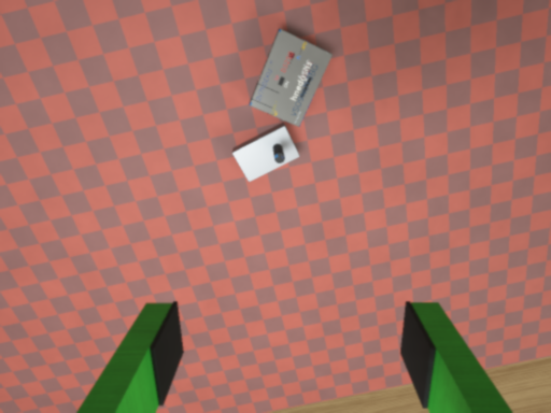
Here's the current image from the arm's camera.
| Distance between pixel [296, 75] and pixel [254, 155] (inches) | 3.9 |
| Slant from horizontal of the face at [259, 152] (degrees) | 0 |
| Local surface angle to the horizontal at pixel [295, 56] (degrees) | 0 |
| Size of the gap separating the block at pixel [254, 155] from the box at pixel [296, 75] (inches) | 0.2 |
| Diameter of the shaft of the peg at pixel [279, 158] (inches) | 0.5 |
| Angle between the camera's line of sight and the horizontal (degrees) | 66 |
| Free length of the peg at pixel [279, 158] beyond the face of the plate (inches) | 1.6 |
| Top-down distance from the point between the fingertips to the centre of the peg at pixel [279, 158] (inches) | 1.0 |
